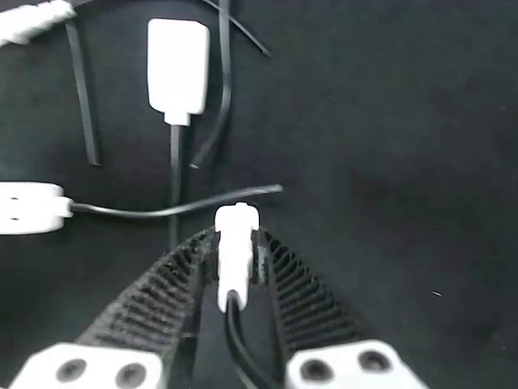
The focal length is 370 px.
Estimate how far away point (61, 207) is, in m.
0.219
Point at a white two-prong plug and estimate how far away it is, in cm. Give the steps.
Position in the image: (235, 262)
Opposite edges: (218, 257), (252, 257)
Span in pixels = 252 - 218 = 34 px
True span: about 1.2 cm
Distance from the camera = focal length * true span / span in pixels = 370 * 1.2 / 34 = 13.1 cm
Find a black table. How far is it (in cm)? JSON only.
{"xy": [388, 121], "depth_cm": 23.7}
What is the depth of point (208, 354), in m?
0.247
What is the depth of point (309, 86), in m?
0.232
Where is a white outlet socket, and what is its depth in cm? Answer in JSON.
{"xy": [179, 66], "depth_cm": 21.0}
